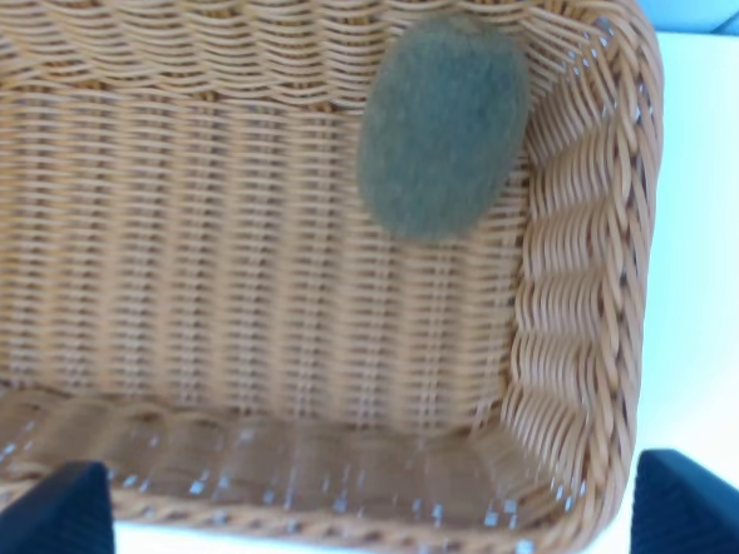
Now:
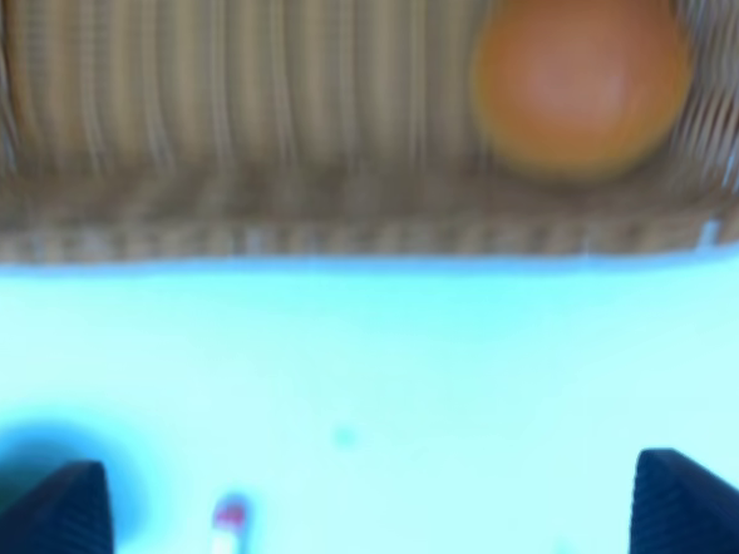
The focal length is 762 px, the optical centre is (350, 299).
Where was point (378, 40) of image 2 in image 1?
[276, 317]
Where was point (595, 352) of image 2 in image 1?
out of view
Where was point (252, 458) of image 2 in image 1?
out of view
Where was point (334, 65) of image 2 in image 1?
[236, 333]
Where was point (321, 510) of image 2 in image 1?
out of view
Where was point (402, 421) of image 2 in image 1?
out of view
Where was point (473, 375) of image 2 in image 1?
out of view
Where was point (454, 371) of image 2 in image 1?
out of view
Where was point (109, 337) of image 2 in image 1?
hidden
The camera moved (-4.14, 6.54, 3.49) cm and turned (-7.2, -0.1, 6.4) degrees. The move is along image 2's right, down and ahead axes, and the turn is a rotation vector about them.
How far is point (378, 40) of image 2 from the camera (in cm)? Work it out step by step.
Match in image 1: (276, 317)
Lens distortion: small
Corrected for the turn = (276, 317) rotated by (7.2, 0.1, -6.4) degrees = (274, 229)
Shift in y = 229 - 40 = 189 px
Pixels from centre = 229 - 299 = -70 px
Depth = (focal length × move down - pixels from centre × move ahead) / shift = (762 × 6.54 - (-70) × 3.49) / 189 = (4983.48 - (-244.3)) / 189 = 5227.78 / 189 = 27.7 cm
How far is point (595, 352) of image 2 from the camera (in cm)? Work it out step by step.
Match in image 1: out of view, so can't triangulate
Depth ≈ 30.4 cm
